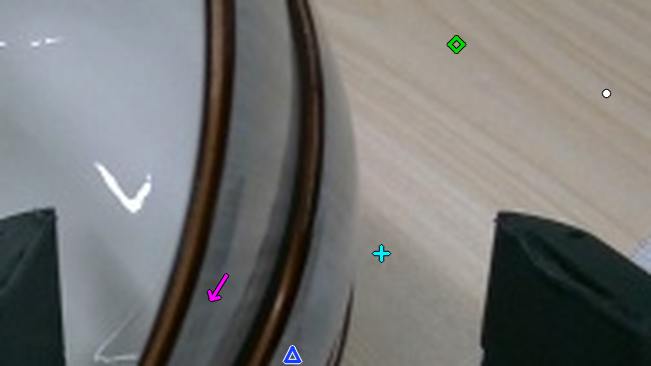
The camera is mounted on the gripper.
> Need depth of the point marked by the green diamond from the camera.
It's roughly 23.1 centimetres from the lens.
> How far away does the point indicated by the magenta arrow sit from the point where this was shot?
The point indicated by the magenta arrow sits about 6.1 centimetres away.
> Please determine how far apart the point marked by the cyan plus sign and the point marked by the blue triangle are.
Around 11.3 centimetres.
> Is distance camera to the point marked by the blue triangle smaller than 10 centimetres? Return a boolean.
true
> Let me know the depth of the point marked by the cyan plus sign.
I'd estimate 19.1 centimetres.
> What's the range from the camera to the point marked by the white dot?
Close to 22.0 centimetres.
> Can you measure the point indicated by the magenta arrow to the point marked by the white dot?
It's about 18.6 centimetres.
